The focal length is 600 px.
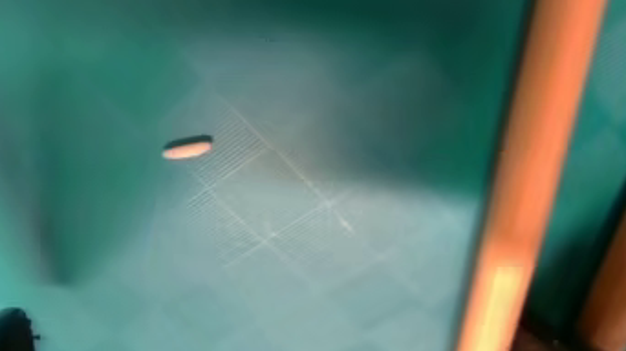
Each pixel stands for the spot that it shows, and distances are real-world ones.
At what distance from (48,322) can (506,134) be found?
0.088m

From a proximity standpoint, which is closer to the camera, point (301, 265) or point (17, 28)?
point (17, 28)

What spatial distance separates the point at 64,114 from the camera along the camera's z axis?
0.086m

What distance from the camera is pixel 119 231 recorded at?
3.83 inches

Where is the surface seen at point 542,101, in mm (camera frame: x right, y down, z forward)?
(29, -10, 77)

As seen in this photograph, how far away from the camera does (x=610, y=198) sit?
85mm

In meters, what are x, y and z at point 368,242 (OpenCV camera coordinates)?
(0.008, 0.010, 0.095)

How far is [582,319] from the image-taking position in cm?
9.5

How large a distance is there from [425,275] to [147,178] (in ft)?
0.152

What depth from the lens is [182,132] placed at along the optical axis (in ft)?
0.282

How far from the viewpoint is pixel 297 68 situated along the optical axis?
0.079m

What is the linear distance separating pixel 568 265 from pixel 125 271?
0.071m

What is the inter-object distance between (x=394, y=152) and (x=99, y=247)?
5.2 centimetres

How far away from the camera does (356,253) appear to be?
0.096m

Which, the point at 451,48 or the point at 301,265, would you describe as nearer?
the point at 451,48

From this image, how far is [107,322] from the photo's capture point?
11.0 centimetres

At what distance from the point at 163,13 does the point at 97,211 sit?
37 millimetres

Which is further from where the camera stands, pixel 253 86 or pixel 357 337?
pixel 357 337

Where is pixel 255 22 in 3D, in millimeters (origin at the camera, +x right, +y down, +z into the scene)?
(-8, -20, 76)

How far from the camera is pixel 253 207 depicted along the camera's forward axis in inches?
3.65

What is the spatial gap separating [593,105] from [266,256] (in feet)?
0.173
